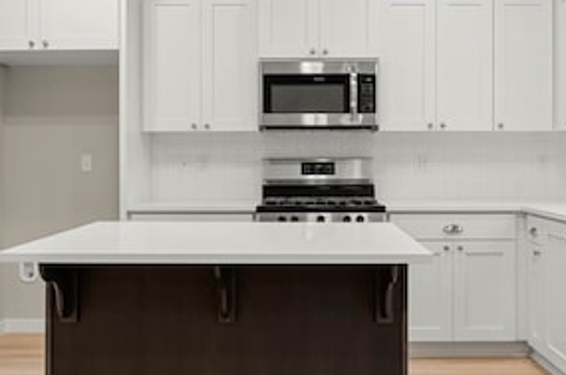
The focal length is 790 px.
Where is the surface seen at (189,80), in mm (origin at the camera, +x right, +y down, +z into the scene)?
(-592, -683, 5024)

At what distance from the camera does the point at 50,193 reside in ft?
17.5

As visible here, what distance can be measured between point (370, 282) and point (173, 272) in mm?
658

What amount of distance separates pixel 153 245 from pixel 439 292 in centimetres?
259

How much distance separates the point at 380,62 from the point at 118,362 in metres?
2.97

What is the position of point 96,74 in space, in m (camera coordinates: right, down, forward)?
(-1.25, -0.76, 5.32)

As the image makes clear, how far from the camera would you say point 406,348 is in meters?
2.64

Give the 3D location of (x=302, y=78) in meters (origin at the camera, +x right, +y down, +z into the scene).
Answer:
(0.13, -0.68, 4.92)

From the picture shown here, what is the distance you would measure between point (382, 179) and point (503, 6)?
1.37 metres

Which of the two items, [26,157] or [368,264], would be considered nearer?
[368,264]

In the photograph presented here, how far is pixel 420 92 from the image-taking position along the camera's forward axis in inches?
199

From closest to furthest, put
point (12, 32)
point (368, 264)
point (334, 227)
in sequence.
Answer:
1. point (368, 264)
2. point (334, 227)
3. point (12, 32)

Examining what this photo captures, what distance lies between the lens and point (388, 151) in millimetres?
5343

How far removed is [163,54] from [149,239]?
2.53m

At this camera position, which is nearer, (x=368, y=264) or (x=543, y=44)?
(x=368, y=264)

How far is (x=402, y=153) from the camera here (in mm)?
5341

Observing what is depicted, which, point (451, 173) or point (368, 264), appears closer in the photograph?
point (368, 264)

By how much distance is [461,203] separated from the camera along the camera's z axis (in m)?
5.03

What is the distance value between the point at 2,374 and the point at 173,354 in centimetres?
211

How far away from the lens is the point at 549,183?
5334mm

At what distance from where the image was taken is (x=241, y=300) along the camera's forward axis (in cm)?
267

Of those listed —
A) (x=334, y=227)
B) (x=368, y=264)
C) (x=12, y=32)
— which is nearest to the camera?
(x=368, y=264)

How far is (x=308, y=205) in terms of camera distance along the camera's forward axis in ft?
15.5
